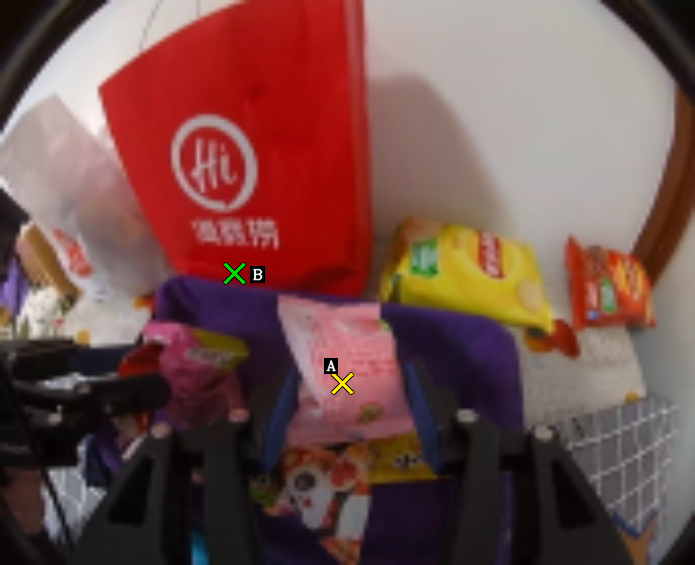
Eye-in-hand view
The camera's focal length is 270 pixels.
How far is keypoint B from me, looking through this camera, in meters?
0.248 m.
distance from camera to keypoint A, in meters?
0.097 m.
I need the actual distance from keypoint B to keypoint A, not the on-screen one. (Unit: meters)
0.197 m.
